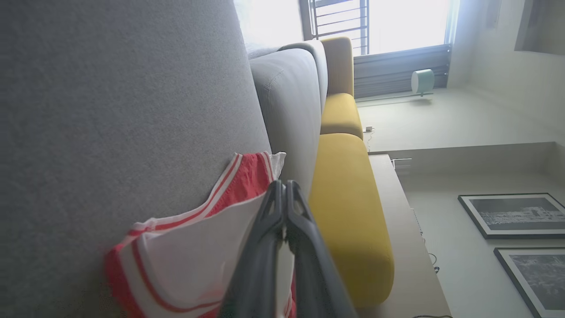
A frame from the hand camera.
The depth at pixel (258, 51) is 146 cm.
Checking the white sleeve at pixel (186, 260) against pixel (368, 37), the farther from the camera turns out to be pixel (368, 37).
The estimated depth of the grey backrest at pixel (291, 97) from the camera is 67 cm.
